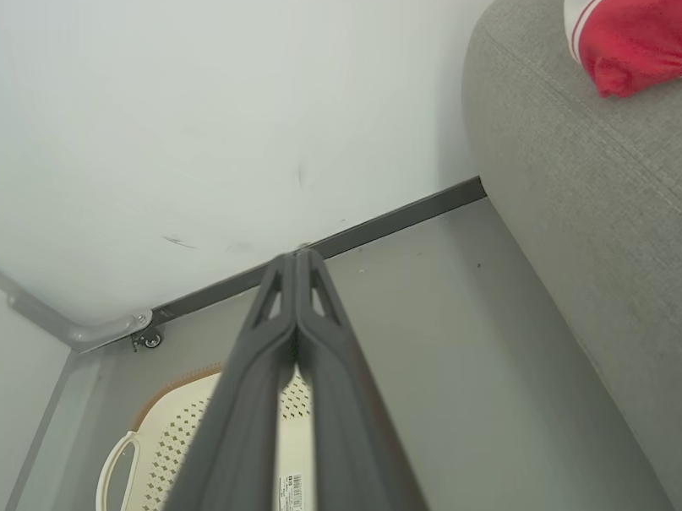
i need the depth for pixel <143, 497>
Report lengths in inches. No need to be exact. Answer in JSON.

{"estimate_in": 18}

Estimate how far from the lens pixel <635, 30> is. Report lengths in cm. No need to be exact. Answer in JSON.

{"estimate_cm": 23}

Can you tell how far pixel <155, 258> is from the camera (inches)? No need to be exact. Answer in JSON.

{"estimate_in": 28}

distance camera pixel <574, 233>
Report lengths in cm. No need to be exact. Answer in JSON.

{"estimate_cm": 31}

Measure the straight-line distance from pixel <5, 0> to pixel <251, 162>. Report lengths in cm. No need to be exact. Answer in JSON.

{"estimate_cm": 35}

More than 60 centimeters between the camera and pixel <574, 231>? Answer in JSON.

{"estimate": false}

